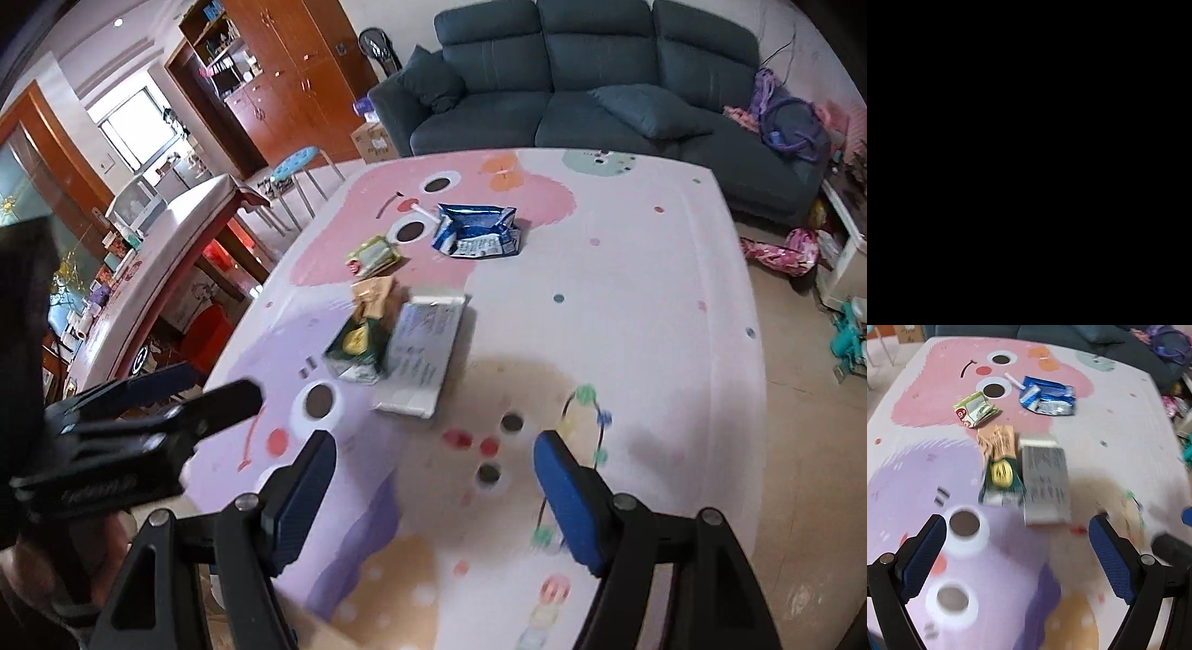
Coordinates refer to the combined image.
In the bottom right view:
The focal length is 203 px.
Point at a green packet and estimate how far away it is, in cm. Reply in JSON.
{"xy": [1001, 478], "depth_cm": 24.4}
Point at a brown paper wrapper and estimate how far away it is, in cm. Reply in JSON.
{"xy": [996, 438], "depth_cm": 26.8}
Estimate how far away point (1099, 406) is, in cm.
37.2
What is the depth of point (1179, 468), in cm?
32.2
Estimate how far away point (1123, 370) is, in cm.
45.9
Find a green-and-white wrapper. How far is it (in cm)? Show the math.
Location: (975, 410)
Opposite edges: (960, 421), (988, 401)
Apparent size = sqrt((988 - 960)**2 + (421 - 401)**2) = 34 px
True size ~ 5.7 cm
Distance from the camera = focal length * true size / apparent size = 203 * 5.7 / 34 = 34.0 cm
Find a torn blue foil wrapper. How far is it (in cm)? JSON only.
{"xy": [1049, 399], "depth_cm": 33.7}
